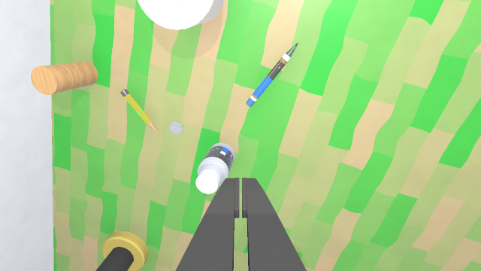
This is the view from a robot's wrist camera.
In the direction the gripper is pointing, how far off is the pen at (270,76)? 275 millimeters
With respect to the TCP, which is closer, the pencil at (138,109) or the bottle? The bottle
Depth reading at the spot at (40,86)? 348 millimeters
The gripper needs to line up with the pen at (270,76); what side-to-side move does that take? 43 millimeters right
